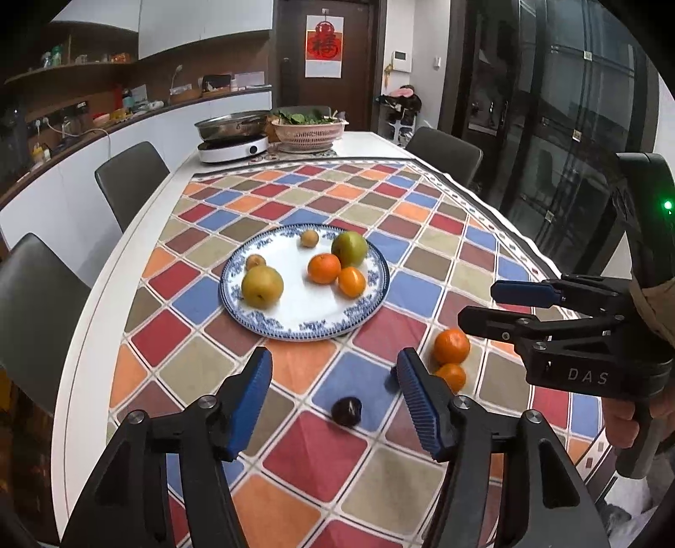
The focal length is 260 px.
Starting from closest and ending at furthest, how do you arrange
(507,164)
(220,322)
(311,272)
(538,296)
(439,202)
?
(538,296), (220,322), (311,272), (439,202), (507,164)

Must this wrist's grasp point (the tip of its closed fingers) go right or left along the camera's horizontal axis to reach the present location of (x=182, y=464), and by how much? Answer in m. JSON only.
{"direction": "left", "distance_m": 0.040}

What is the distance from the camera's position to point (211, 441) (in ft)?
0.199

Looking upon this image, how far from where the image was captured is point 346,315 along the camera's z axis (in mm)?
288

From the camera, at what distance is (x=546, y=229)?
106.9 centimetres

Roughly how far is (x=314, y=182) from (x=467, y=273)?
40.9 centimetres

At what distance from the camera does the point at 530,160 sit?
40.47 inches

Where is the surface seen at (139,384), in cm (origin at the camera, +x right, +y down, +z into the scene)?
(-21.6, 10.8, 21.3)

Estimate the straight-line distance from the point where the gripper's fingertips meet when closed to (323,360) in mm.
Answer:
133

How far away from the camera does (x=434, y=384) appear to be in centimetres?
8.7

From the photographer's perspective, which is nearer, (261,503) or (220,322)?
(261,503)

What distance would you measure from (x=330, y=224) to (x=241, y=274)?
0.616 feet

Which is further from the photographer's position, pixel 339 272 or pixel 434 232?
pixel 434 232

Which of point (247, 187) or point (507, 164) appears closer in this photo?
point (247, 187)

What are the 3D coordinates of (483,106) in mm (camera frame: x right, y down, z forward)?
(1547, -1875, 1877)

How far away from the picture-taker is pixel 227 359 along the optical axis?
9.84 inches

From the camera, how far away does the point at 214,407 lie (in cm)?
7.2

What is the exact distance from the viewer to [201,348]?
25.7 centimetres

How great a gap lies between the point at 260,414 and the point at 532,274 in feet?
1.591

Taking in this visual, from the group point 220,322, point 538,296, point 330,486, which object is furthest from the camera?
point 220,322

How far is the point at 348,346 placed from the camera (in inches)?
10.65

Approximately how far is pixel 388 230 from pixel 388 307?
7.05 inches

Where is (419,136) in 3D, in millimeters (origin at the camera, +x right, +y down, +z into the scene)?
(338, -601, 876)

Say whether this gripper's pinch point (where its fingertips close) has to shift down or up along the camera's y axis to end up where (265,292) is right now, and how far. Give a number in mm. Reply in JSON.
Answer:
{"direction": "up", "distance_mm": 29}

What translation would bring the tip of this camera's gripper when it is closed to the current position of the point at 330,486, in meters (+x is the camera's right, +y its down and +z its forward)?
(-0.003, 0.129, 0.036)

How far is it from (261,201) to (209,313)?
0.302m

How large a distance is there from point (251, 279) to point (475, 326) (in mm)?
225
